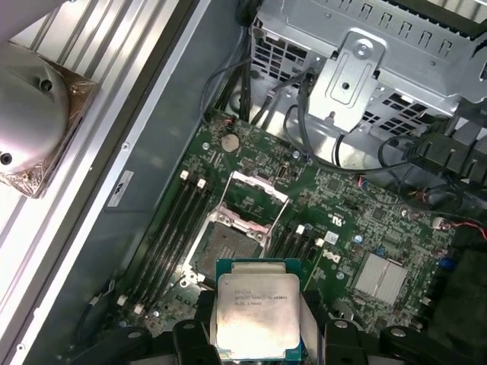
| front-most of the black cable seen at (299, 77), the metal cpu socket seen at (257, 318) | metal cpu socket |
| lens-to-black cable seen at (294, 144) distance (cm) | 31.8 |
